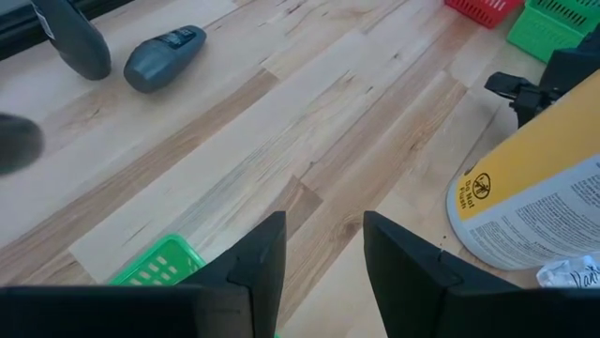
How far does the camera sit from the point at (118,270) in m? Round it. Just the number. 0.25
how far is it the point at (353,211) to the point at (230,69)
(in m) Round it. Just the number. 0.22
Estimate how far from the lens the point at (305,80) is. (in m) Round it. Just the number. 0.37
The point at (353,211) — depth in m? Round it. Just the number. 0.30
